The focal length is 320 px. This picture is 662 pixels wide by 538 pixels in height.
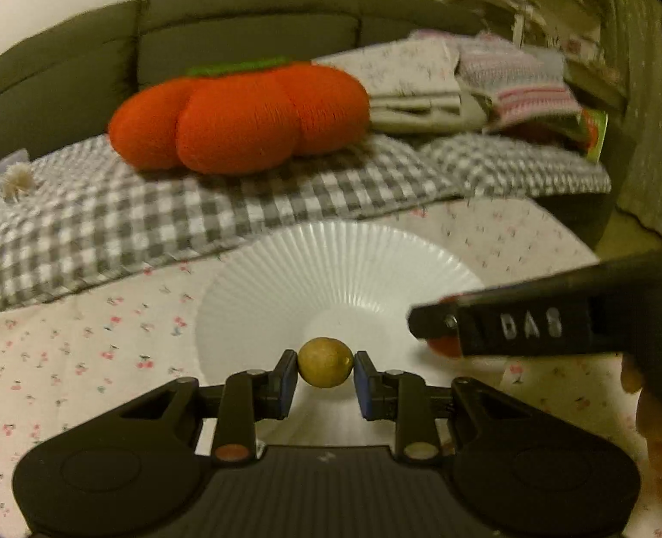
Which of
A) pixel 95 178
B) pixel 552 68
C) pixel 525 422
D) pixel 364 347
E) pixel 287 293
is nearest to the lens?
pixel 525 422

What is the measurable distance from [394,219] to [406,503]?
327 millimetres

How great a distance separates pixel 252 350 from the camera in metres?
0.20

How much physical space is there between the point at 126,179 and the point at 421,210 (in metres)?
0.35

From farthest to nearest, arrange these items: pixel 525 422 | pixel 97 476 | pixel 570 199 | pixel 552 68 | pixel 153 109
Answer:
pixel 552 68 > pixel 570 199 > pixel 153 109 > pixel 525 422 > pixel 97 476

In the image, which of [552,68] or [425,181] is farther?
[552,68]

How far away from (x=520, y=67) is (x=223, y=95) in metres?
0.64

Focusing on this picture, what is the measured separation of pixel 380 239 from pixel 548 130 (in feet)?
2.10

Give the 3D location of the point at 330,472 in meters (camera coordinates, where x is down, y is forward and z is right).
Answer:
(0.038, 0.052, 0.000)

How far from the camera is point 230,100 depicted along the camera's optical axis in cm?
28.1

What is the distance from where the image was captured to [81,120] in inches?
21.24

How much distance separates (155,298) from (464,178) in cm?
44.6

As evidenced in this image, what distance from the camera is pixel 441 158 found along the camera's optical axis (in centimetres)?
50.3

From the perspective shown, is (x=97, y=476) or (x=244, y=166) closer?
(x=97, y=476)

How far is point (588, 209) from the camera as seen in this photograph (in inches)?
24.38

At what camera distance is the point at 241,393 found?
0.288 ft

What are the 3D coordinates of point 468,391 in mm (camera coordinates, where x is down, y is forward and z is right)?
(37, 87, 42)

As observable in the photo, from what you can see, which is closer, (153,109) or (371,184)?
(153,109)

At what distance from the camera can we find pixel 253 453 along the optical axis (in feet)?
0.19

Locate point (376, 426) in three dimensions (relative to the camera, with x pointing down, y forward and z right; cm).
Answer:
(8.6, 15.9, 2.5)

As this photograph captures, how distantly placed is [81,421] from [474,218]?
449mm

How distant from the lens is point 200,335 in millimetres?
186

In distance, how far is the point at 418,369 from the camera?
0.20m
